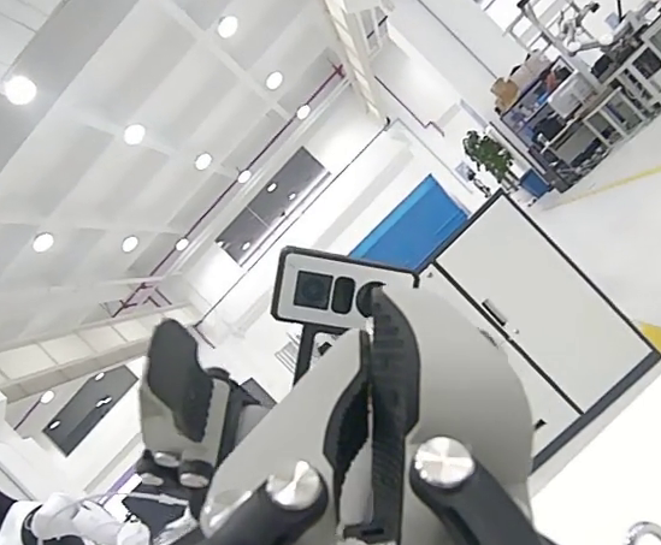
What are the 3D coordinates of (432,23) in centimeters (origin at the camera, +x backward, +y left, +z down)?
(-547.4, -98.9, -228.2)

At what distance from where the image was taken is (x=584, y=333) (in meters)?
1.95

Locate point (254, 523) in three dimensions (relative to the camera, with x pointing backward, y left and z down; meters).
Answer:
(-0.079, 0.010, 0.035)

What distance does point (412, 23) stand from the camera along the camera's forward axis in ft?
18.10

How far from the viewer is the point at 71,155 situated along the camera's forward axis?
4.79 meters

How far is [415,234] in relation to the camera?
80.29 inches

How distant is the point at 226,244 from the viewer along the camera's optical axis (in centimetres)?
659.6

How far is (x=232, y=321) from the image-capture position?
20.838 feet

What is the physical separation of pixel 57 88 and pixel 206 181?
2.18 m

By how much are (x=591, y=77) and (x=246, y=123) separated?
3.36 m

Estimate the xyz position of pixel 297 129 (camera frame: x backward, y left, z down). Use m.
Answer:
(-6.552, 0.290, -1.577)

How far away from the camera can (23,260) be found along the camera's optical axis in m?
5.09

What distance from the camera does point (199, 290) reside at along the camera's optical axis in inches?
259.21

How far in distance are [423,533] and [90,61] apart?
15.871 ft

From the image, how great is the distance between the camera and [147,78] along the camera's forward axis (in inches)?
193.93
